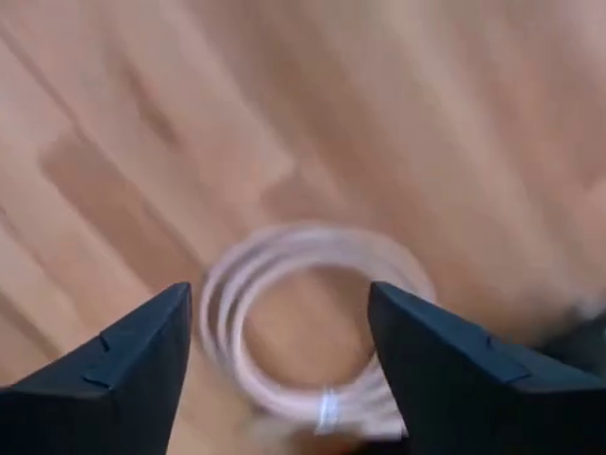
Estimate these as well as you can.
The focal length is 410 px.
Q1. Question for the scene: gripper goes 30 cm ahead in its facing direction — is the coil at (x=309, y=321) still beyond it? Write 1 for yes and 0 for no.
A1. 0

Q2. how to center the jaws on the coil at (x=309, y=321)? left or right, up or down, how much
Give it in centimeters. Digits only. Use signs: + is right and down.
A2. 3.3, 10.4

